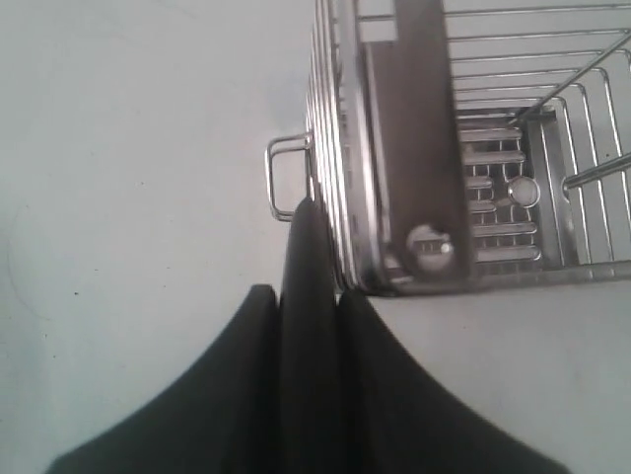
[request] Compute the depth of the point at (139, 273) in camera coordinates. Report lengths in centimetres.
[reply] 27.4cm
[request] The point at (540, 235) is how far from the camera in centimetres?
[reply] 28.6cm
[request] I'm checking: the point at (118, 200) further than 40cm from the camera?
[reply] no
